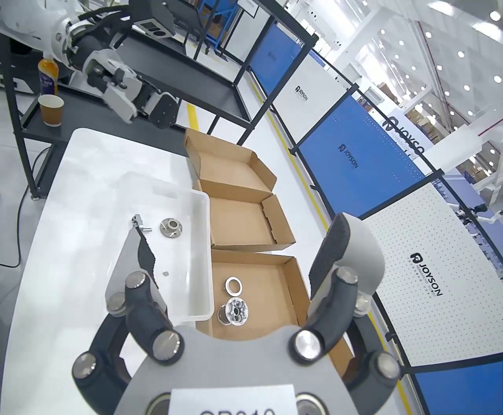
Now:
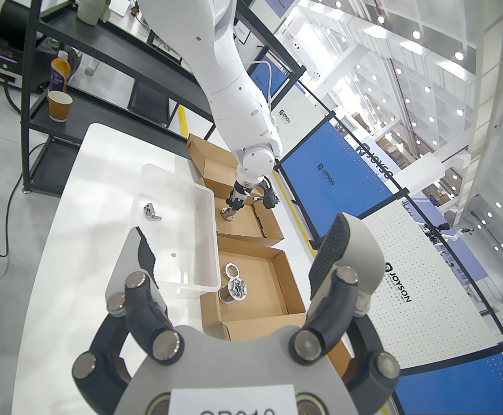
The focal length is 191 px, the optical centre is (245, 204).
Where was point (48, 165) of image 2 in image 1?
[54, 170]
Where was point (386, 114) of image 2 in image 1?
[416, 83]
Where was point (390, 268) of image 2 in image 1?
[419, 259]
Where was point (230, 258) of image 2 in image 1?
[232, 270]
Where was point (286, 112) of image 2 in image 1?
[303, 89]
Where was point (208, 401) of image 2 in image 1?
on the gripper
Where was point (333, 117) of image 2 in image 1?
[356, 90]
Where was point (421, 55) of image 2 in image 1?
[453, 16]
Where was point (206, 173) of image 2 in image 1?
[202, 173]
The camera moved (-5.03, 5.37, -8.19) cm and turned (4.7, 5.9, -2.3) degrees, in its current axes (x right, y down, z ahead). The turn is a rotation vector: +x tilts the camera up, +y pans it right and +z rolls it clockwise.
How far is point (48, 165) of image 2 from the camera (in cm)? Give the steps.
Match in image 1: (54, 170)
Lens distortion: too large to triangulate
Depth ≈ 87.6 cm
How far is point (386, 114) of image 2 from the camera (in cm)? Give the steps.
Match in image 1: (416, 83)
Lens distortion: too large to triangulate
Depth ≈ 523.8 cm
